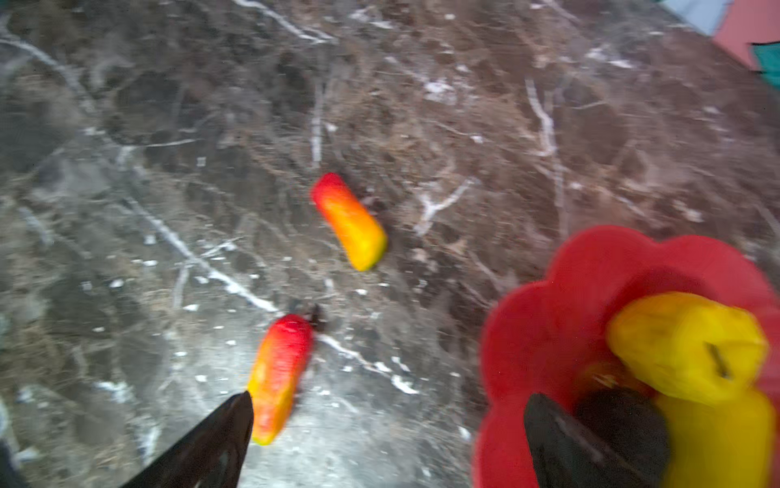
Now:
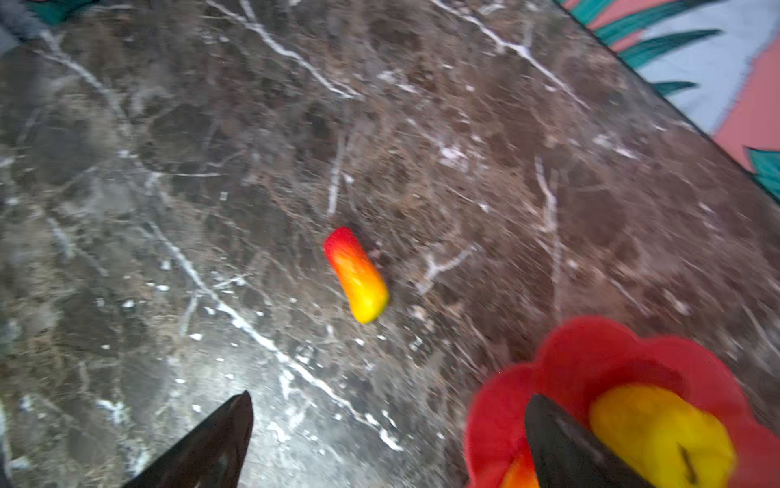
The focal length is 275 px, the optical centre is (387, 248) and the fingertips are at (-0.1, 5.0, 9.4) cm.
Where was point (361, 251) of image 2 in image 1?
[351, 195]
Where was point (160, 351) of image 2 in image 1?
[156, 326]
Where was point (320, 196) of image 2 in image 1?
[303, 149]
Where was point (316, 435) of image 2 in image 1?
[327, 389]
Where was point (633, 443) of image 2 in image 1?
[656, 347]
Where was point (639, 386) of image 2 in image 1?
[658, 295]
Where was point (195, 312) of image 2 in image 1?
[187, 283]
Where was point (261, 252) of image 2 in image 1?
[247, 214]
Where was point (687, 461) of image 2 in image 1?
[715, 356]
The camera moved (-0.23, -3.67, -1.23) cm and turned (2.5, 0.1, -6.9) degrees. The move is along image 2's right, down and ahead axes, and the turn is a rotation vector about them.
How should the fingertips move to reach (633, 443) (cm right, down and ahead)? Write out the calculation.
Match in image 1: (656, 347)
Lens distortion: small, but non-square pixels can throw off triangulation
Depth ≈ 19.4 cm
Right of the camera ≈ 17.5 cm
Down from the camera ≈ 12.8 cm
Offset = (right, down, depth) − fingertips = (17.5, 12.8, 19.4) − (-0.1, 5.0, 9.4) = (17.6, 7.8, 10.0) cm
Would closing now pinch that exact spot? no
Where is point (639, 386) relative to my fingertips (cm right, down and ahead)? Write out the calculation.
Match in image 1: (658, 295)
Lens distortion: small, but non-square pixels can throw off triangulation
Depth ≈ 21.8 cm
Right of the camera ≈ 20.1 cm
Down from the camera ≈ 10.2 cm
Offset = (right, down, depth) − fingertips = (20.1, 10.2, 21.8) − (-0.1, 5.0, 9.4) = (20.2, 5.2, 12.4) cm
Would closing now pinch that exact spot? no
